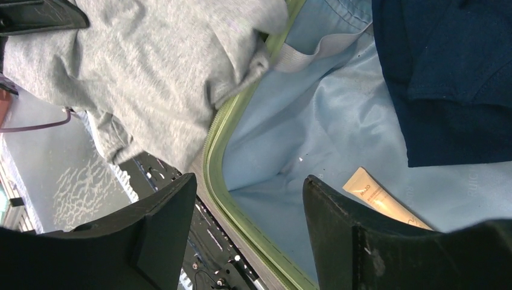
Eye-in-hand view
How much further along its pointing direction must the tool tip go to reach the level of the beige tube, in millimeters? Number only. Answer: 62
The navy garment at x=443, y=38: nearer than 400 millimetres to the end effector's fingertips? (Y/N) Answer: Y
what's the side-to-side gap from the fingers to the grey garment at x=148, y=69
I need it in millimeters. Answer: 90 to the left
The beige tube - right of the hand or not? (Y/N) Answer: Y
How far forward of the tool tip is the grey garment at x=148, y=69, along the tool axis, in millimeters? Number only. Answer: 121
